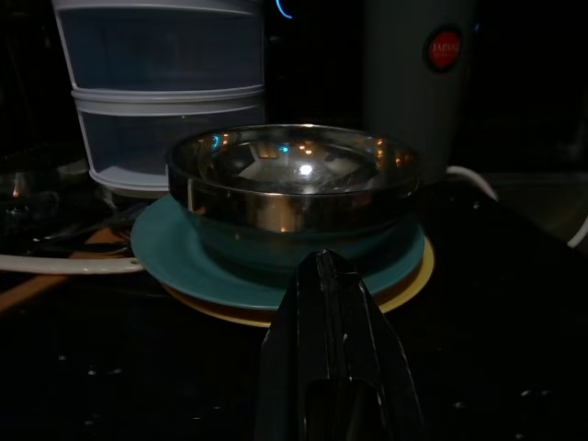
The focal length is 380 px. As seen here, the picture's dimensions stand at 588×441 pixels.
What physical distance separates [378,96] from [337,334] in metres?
0.428

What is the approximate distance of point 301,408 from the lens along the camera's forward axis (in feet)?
0.202

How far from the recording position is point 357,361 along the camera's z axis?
0.067 metres

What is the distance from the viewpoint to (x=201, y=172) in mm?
273

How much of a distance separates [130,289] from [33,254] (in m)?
0.106

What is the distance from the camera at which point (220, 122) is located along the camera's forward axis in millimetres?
436

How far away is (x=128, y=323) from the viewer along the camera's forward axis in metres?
0.229

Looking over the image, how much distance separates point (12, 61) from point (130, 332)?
456mm

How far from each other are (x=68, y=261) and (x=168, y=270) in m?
0.089

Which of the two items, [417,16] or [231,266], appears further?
[417,16]

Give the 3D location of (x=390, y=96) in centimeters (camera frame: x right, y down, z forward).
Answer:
(11.2, -14.4, 44.4)

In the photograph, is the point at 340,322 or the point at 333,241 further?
the point at 333,241

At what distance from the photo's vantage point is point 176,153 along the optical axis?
26.2 centimetres

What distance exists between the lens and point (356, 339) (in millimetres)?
72

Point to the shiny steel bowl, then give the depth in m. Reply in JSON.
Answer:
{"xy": [294, 179], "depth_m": 0.302}

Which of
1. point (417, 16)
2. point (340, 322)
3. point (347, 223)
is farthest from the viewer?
point (417, 16)

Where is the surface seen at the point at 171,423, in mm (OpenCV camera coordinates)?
(-58, 95, 170)

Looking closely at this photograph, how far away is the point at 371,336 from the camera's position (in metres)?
0.074
